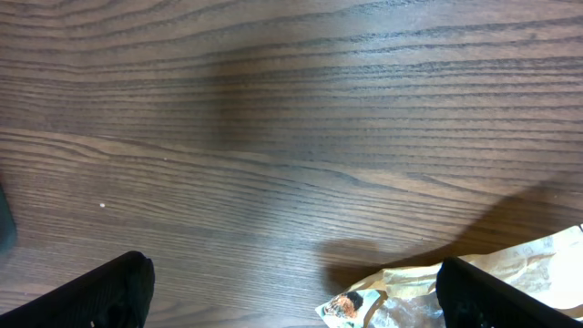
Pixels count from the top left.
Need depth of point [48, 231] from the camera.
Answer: roughly 26.3 cm
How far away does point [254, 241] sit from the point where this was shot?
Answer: roughly 25.4 cm
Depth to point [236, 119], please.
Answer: roughly 21.4 cm
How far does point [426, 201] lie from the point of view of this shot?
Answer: roughly 23.0 cm
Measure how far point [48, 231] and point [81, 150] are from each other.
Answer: roughly 9.5 cm
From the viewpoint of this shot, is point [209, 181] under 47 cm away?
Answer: yes
